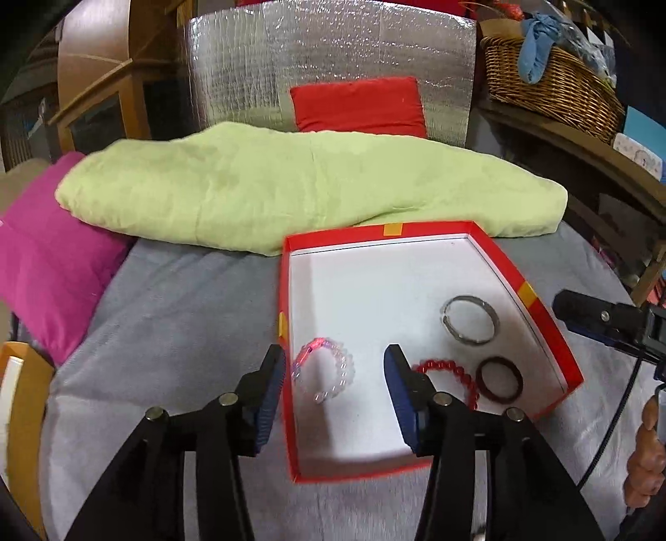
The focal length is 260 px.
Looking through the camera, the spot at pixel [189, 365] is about 20.9 centimetres away.
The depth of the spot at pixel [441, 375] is 19.0 centimetres.
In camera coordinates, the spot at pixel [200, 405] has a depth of 18.0 centimetres.
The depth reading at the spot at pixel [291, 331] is 23.2 centimetres.
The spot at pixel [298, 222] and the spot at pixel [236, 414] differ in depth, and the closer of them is the spot at pixel [236, 414].
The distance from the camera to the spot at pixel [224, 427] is 6.3 centimetres.
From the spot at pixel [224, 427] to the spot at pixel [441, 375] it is 17.9 centimetres.
